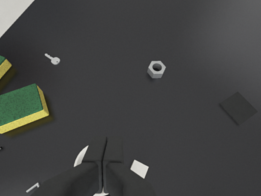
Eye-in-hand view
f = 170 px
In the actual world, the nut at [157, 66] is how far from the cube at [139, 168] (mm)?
254 mm
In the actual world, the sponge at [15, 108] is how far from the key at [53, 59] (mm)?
161 mm
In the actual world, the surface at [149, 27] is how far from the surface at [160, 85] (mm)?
201 mm
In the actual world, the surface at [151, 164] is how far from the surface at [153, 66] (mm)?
237 mm
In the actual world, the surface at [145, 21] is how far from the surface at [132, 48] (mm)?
117 mm
